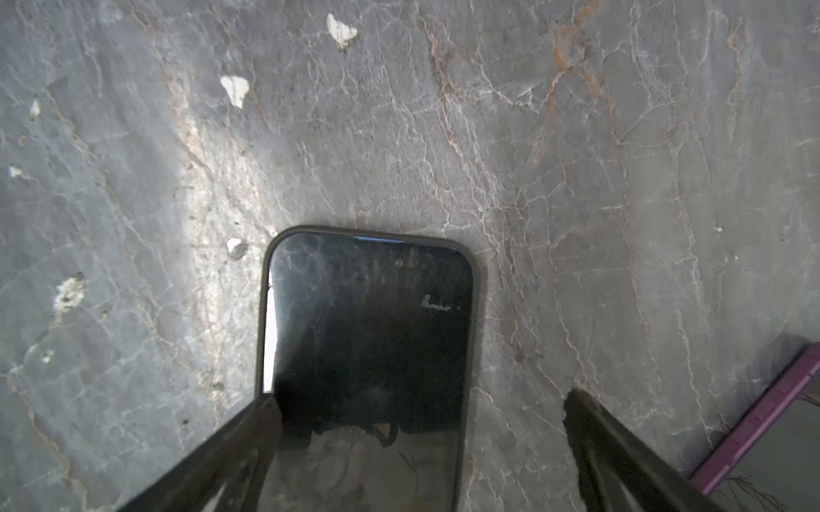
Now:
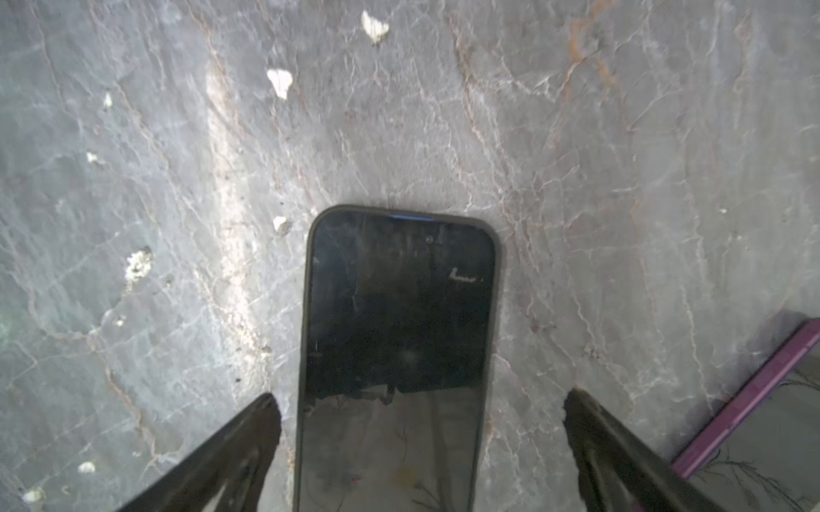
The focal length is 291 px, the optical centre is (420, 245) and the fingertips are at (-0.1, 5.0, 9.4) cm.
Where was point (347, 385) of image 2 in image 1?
[306, 426]
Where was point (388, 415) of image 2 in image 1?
[353, 461]
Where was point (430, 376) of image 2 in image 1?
[401, 416]
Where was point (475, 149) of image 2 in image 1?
[453, 164]
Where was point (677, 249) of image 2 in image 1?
[671, 270]
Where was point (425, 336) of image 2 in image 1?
[395, 371]
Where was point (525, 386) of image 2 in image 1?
[509, 421]
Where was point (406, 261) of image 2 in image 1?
[373, 288]
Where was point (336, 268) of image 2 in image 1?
[294, 295]
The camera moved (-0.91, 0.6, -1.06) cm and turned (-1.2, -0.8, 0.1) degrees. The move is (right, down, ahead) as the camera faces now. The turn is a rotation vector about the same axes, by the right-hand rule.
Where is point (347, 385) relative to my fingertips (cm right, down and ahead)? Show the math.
In image 1: (306, 426)
Lens distortion: small
With the camera's turn undone = (306, 426) rotated by (1.2, 0.8, -0.1) degrees = (312, 417)
Disparity in x = 312 - 347 = -35 px
Pixels from centre = 312 - 420 = -108 px
Depth = (focal length * move right - pixels from centre * move ahead) / disparity = (291 * (-0.91) - (-108) * (-1.06)) / (-35) = (-264.81 - 114.48) / (-35) = -379.29 / (-35) = 10.8 cm
Right of the camera ≈ -2.7 cm
Down from the camera ≈ 4.9 cm
From the fingertips = (right, down, depth) - fingertips = (-2.7, 4.9, 10.8) - (-0.1, 5.0, 9.4) = (-2.6, -0.1, 1.4) cm
If I closed now, would that point be between the fingertips? maybe
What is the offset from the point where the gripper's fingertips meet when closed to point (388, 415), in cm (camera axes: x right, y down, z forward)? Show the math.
In image 1: (353, 461)
Lens distortion: small
With the camera's turn undone = (353, 461) rotated by (1.2, 0.8, -0.1) degrees = (359, 451)
Disparity in y = 451 - 415 = 36 px
Pixels from centre = 451 - 245 = 206 px
Depth = (focal length * move down - pixels from centre * move ahead) / disparity = (291 * 0.6 - 206 * (-1.06)) / 36 = (174.6 - (-218.36)) / 36 = 392.96 / 36 = 10.9 cm
Right of the camera ≈ -1.2 cm
Down from the camera ≈ 6.0 cm
From the fingertips = (right, down, depth) - fingertips = (-1.2, 6.0, 10.9) - (-0.1, 5.0, 9.4) = (-1.1, 1.0, 1.5) cm
If I closed now, would that point be between the fingertips? maybe
